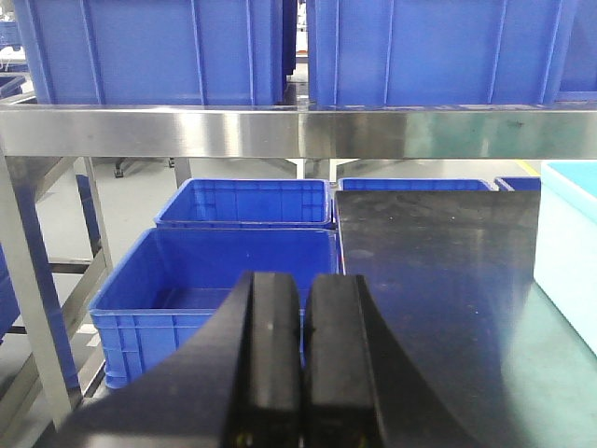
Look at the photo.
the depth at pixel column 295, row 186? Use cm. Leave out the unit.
127.1

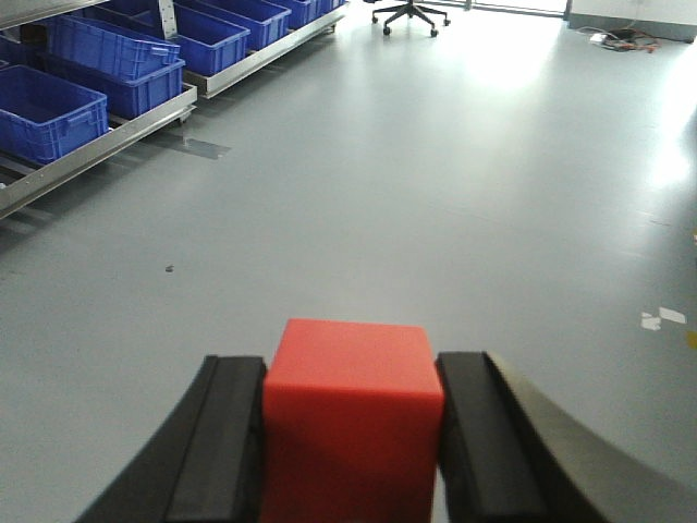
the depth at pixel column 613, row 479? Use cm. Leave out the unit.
7.2

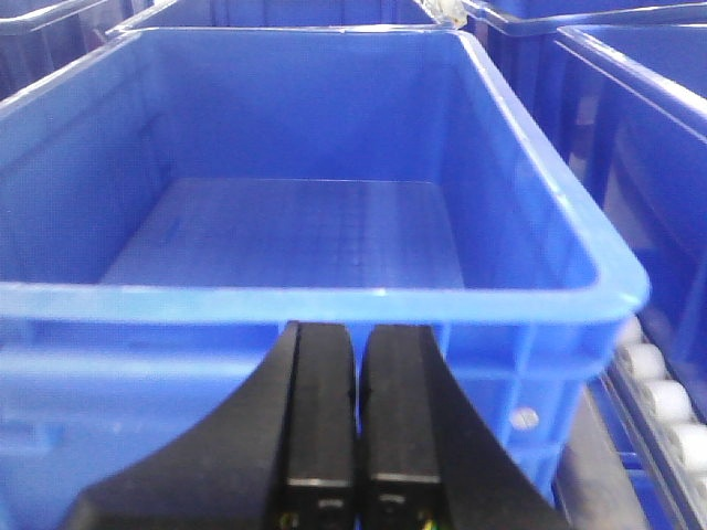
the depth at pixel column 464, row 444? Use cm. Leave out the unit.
8.0

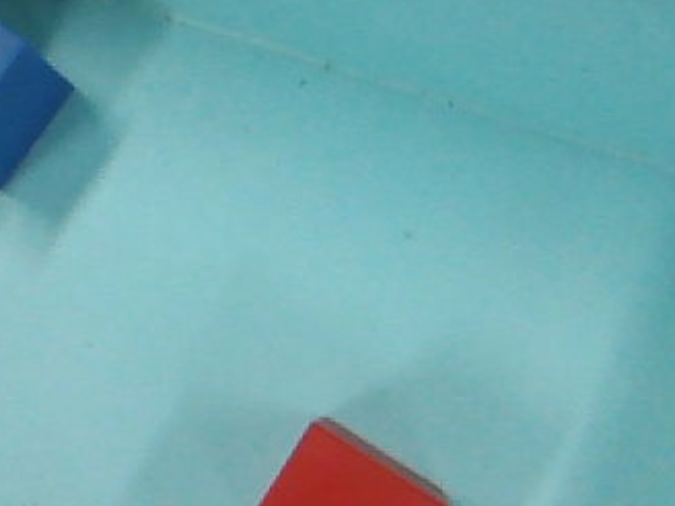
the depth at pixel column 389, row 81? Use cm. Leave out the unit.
26.0

